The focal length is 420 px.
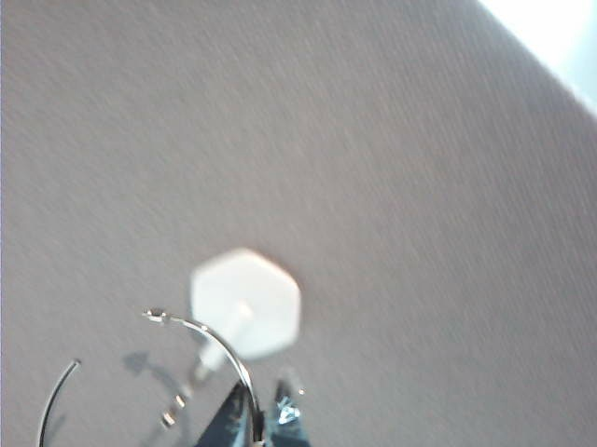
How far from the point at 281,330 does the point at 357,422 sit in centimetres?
4.0

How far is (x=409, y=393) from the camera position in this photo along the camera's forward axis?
13.4 centimetres

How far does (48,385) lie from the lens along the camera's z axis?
0.14 metres

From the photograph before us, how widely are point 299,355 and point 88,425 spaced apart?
77 millimetres

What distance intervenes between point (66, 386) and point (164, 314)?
1.72 inches

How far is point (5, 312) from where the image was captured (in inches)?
5.38

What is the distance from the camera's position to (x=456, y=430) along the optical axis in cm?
13.5

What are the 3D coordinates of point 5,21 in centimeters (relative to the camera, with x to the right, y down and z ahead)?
(-8.5, -5.7, 12.0)

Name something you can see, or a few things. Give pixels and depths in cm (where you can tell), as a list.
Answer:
- hook [247,302]: 12.7 cm
- earring [224,346]

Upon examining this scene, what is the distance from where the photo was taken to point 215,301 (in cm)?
12.8

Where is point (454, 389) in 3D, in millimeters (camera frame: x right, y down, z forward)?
(47, 52, 133)

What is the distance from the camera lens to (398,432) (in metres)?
0.14

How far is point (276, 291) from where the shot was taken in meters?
0.13

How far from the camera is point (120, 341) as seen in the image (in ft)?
0.45

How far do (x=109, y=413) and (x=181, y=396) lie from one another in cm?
2.7

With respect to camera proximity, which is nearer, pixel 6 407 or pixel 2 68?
pixel 2 68
